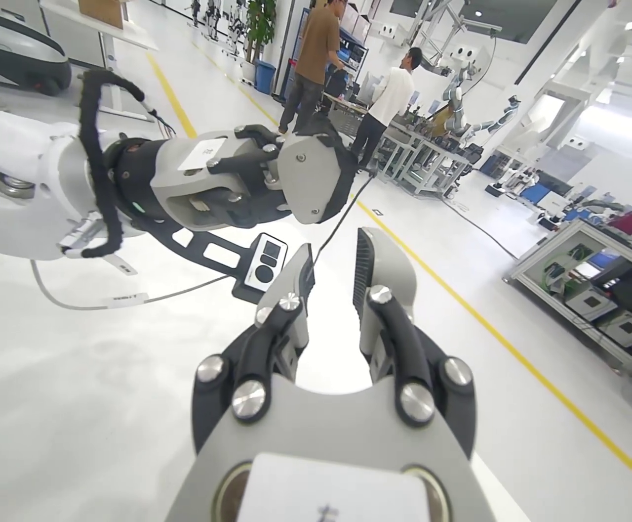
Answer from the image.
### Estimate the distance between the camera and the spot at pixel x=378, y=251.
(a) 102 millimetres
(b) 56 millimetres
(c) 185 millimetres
(a) 102 millimetres

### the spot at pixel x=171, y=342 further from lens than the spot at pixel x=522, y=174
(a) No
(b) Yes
(a) No

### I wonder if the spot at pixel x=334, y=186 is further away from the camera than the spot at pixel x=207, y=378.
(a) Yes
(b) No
(a) Yes

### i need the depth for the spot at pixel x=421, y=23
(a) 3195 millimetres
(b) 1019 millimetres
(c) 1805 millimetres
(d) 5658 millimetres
(a) 3195 millimetres

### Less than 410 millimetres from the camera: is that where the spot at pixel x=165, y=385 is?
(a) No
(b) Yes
(b) Yes

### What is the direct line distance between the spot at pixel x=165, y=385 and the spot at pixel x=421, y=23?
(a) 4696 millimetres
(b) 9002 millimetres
(a) 4696 millimetres

